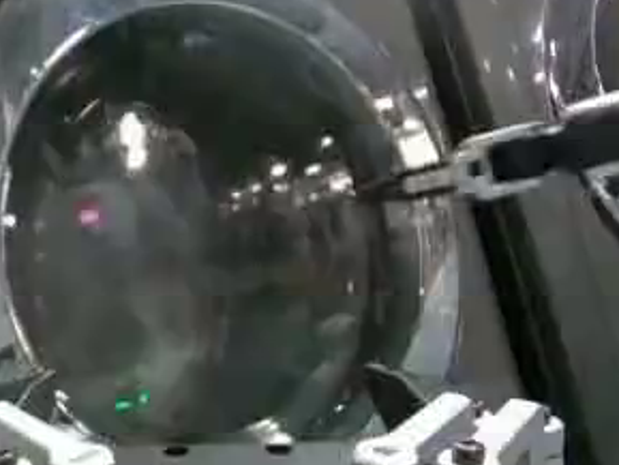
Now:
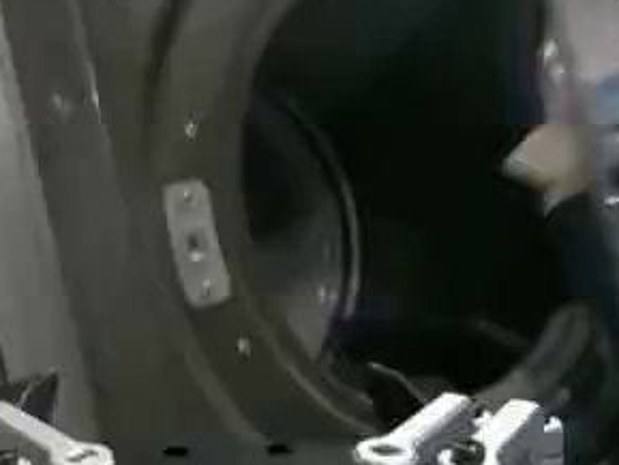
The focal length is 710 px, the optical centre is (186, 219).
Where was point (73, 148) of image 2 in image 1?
out of view
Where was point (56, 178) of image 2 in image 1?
out of view
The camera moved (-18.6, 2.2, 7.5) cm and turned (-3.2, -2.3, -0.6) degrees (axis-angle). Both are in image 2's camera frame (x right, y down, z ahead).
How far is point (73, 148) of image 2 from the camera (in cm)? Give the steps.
Match in image 1: out of view, so can't triangulate
Estimated depth ≈ 49.4 cm
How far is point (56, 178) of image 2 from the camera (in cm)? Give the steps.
Match in image 1: out of view, so can't triangulate
Estimated depth ≈ 49.7 cm
